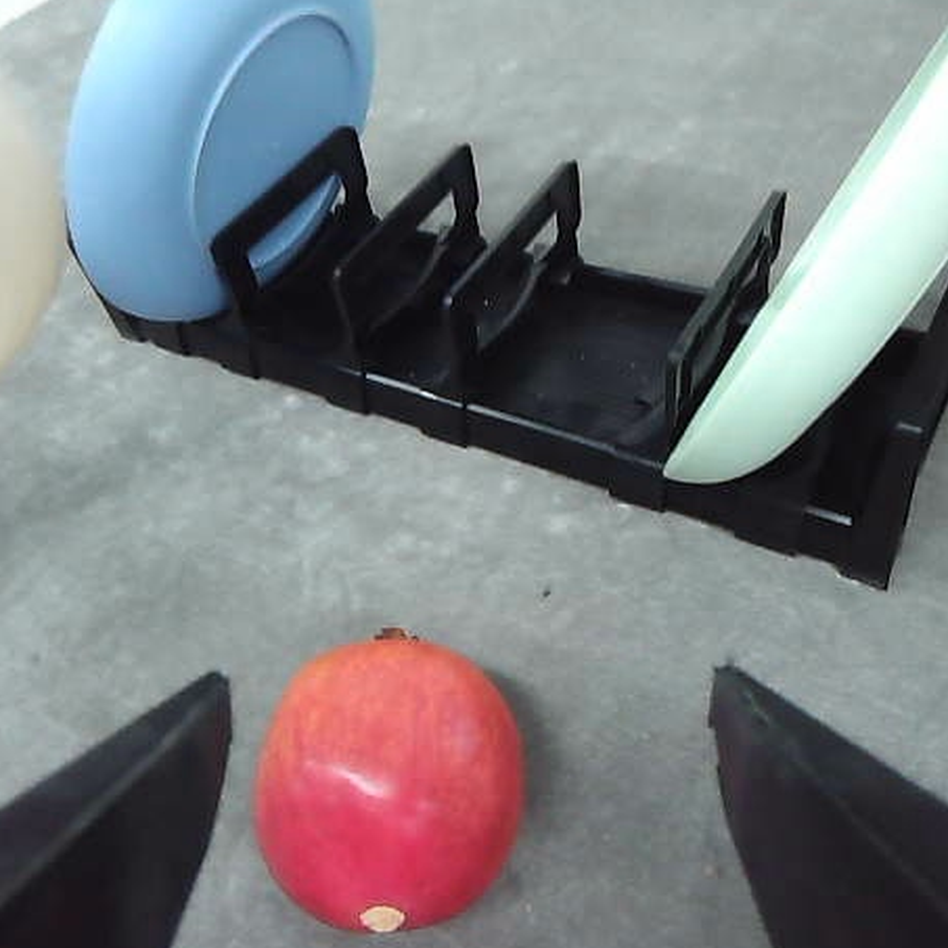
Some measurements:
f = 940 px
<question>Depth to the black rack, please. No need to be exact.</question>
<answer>42 cm from the camera.</answer>
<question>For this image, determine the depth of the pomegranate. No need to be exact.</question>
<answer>24 cm, roughly.</answer>
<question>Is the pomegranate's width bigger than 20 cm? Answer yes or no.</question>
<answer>No</answer>
